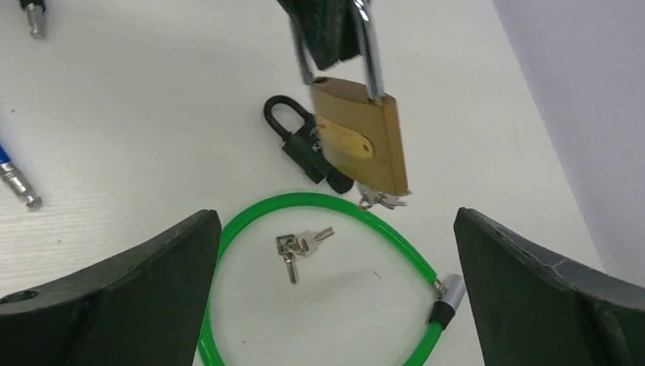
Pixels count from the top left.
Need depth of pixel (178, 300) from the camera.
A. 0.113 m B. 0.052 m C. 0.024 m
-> A. 0.113 m
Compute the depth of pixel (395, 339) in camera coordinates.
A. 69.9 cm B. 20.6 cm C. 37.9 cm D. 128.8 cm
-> C. 37.9 cm
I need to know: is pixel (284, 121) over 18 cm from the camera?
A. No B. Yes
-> B. Yes
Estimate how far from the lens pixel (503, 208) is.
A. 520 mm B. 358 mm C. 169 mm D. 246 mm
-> A. 520 mm
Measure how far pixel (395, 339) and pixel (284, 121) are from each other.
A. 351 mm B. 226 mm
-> B. 226 mm
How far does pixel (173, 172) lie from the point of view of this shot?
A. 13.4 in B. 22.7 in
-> A. 13.4 in
